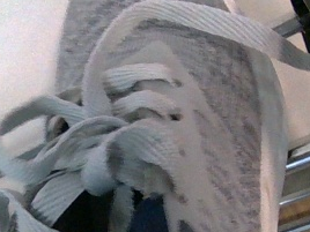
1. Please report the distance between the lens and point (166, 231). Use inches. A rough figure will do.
About 3 inches.
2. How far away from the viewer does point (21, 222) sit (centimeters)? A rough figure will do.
About 9 centimeters.
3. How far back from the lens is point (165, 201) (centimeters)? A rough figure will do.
About 9 centimeters.
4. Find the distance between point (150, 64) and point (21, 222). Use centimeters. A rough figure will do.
About 5 centimeters.
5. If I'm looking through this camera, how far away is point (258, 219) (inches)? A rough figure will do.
About 5 inches.
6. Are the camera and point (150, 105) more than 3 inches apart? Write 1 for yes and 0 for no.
1
